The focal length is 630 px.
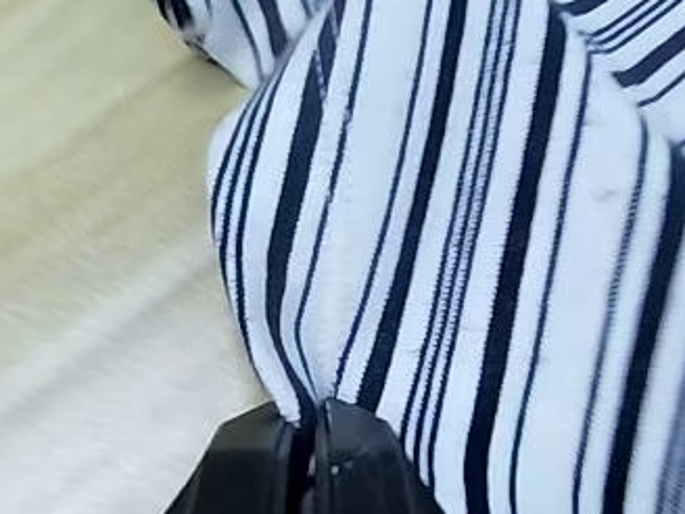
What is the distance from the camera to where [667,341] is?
107 mm

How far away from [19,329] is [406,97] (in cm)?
8.0

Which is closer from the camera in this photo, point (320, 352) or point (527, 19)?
point (320, 352)

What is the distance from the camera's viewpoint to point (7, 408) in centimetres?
10.0

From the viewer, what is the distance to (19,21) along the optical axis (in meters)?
0.136

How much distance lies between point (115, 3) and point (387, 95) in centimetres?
5.9

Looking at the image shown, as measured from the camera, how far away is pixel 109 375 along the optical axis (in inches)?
4.11

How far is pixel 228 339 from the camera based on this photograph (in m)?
0.107

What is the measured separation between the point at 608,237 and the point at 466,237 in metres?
0.025

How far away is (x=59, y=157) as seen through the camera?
12.3cm

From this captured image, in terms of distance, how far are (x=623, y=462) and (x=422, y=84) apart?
0.246 feet

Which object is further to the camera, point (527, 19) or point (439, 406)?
point (527, 19)

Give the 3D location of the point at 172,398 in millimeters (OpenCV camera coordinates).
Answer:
(-29, 23, 103)

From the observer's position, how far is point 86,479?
0.315 ft

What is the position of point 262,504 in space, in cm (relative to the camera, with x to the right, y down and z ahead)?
(-0.9, 2.6, 6.3)

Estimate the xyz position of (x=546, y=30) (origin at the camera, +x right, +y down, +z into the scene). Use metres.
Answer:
(0.039, -0.043, 0.136)

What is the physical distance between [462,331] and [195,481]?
0.053 metres

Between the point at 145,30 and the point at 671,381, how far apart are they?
0.117 metres

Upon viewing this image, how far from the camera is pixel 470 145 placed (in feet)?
0.398

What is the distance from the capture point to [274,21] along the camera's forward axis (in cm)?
13.0
